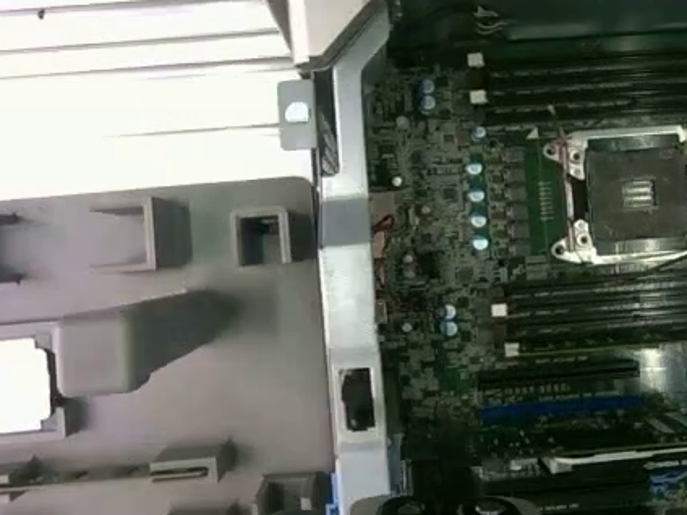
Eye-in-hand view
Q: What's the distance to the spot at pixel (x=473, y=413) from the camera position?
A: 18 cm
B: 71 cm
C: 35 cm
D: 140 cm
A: C
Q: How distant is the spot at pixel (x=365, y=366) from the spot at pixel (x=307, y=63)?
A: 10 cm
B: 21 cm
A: A
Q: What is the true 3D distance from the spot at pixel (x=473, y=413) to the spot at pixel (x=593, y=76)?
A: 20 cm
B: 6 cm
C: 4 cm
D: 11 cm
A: A
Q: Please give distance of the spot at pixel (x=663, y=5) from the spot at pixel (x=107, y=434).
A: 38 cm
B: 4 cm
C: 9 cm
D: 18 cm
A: A
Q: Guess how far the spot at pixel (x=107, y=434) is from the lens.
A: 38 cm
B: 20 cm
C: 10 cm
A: A
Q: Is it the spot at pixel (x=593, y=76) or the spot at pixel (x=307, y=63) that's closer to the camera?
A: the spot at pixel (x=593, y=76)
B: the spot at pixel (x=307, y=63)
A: B
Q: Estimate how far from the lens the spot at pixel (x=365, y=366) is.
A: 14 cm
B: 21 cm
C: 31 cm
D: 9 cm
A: B
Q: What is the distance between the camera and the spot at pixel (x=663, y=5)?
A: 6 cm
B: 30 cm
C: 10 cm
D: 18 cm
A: B
